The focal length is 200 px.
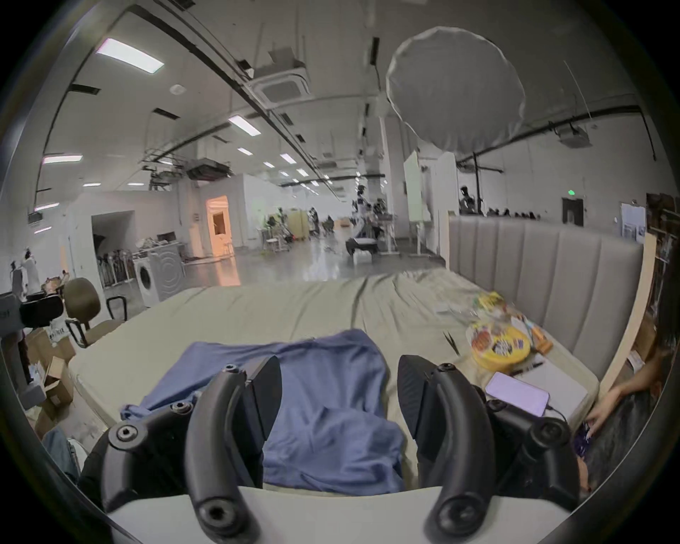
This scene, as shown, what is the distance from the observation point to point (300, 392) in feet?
1.340

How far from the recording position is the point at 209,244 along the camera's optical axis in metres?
6.547

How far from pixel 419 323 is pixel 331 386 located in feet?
1.261

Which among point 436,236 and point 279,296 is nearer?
point 279,296

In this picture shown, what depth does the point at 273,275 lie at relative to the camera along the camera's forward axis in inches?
139.84

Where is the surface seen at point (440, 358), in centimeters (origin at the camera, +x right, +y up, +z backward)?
(27.0, -23.1, -46.7)

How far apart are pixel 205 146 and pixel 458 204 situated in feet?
26.649

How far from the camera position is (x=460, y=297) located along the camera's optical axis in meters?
0.770

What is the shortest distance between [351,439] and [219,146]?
8674mm

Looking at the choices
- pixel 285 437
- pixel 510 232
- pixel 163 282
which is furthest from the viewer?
pixel 163 282

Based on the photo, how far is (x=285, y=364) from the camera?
50.6cm

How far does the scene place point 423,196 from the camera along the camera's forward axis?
12.266 ft

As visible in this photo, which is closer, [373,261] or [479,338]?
[479,338]

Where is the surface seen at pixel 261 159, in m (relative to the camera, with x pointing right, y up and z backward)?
(-3.049, 4.388, -6.658)

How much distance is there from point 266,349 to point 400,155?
21.004 ft

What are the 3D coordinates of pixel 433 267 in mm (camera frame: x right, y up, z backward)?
(1503, 83, -3017)

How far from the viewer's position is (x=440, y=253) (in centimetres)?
342.6

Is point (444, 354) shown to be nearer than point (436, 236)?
Yes

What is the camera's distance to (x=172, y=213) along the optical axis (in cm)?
562.6

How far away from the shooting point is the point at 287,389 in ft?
1.371

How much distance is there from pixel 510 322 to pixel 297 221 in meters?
7.142

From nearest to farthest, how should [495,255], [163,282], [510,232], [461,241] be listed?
[510,232]
[495,255]
[461,241]
[163,282]

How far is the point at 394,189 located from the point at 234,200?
5.570 m
